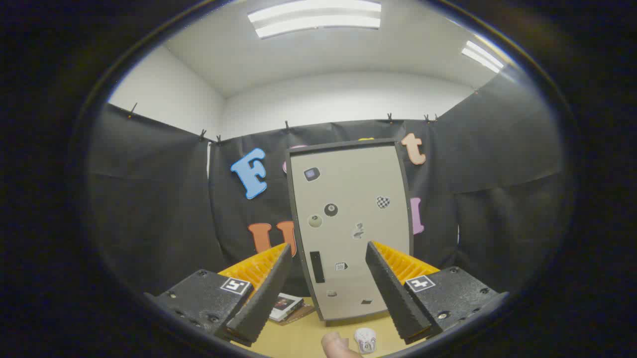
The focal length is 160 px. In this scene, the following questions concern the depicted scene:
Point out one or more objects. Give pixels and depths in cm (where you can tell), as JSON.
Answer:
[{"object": "closed shoe cabinet door", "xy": [350, 223], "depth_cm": 46.6}, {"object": "counter", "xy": [303, 338]}]

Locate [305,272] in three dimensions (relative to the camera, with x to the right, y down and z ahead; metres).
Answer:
(-0.057, 0.342, 0.443)

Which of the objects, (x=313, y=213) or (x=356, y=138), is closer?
(x=313, y=213)

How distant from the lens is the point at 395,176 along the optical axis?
490 mm

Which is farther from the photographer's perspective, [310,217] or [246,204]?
[246,204]

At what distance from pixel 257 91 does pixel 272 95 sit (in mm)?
292

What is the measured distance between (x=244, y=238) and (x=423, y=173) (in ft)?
4.357

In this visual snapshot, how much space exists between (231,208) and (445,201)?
1.506 metres

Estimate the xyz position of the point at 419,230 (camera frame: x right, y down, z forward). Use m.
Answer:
(0.692, 0.411, 0.951)

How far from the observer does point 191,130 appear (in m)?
1.084

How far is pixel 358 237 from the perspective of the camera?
1.506 feet

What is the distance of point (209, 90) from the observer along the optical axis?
1.266 metres

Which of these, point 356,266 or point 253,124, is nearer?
point 356,266

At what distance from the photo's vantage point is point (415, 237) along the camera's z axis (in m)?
0.965

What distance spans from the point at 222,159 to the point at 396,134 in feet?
4.300

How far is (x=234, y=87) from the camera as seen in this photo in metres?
1.506

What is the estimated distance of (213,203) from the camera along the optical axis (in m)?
0.878

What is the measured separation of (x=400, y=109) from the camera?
1382 millimetres
